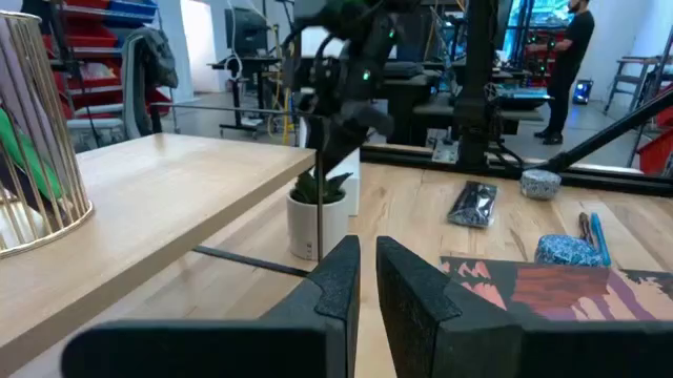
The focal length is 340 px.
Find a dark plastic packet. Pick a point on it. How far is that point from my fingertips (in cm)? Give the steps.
Where the fingertips would meet: pixel (371, 252), depth ≈ 11.0 cm
Dark plastic packet: pixel (470, 213), depth ≈ 51.9 cm
Ahead = object depth − fingertip depth = 51.9 − 11.0 = 40.9 cm
Right of the fingertips ≈ 19.0 cm
Down from the fingertips ≈ 1.3 cm
Total distance = √(ahead² + right² + down²) = √(40.9² + 19.0² + 1.3²) = 45.1 cm
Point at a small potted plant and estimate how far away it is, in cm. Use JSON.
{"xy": [302, 197], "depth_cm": 41.1}
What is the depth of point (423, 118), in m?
1.055
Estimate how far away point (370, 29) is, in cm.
39.3
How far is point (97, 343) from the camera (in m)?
0.034
